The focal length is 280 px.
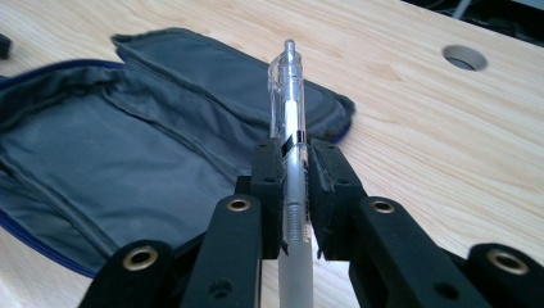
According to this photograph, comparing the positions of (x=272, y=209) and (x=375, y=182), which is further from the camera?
(x=375, y=182)

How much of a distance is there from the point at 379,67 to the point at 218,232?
0.291 metres

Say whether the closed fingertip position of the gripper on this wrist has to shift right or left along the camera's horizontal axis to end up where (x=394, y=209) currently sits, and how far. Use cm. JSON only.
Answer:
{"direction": "right", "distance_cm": 2.1}

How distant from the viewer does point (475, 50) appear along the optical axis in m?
0.327

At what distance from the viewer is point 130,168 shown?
20.2 cm

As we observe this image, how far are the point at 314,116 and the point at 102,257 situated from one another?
0.166m

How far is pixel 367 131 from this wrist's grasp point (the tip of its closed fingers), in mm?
152

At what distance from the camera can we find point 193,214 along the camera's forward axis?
0.602 feet

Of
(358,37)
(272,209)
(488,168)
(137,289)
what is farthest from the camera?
(358,37)

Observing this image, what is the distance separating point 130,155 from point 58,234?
0.219 ft

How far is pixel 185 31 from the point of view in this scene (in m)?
0.304

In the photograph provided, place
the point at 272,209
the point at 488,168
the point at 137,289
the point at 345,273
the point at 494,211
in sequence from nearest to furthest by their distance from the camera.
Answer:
the point at 137,289
the point at 272,209
the point at 345,273
the point at 494,211
the point at 488,168

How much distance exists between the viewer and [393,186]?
21.0 cm

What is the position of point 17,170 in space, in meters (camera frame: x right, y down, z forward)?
(-0.173, 0.011, 0.189)

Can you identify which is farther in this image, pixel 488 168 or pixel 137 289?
pixel 488 168

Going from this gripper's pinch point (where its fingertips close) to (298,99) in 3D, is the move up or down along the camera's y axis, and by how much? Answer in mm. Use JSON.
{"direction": "up", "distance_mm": 28}

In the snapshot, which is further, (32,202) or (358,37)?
(358,37)

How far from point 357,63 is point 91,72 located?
25.6 cm

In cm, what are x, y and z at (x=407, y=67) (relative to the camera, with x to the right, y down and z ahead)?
(14.7, -9.4, 30.1)

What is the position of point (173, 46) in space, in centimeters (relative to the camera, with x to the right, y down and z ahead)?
(-9.4, -10.3, 26.8)

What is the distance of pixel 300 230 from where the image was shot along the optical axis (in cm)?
9.0

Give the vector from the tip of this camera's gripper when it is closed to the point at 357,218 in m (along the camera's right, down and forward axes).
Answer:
(0.013, 0.010, -0.041)

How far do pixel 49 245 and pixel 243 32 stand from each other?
0.903ft

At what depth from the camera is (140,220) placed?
17.8cm

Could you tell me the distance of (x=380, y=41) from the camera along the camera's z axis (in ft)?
1.080

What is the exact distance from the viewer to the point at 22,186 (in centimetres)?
18.4

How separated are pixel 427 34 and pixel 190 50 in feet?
0.943
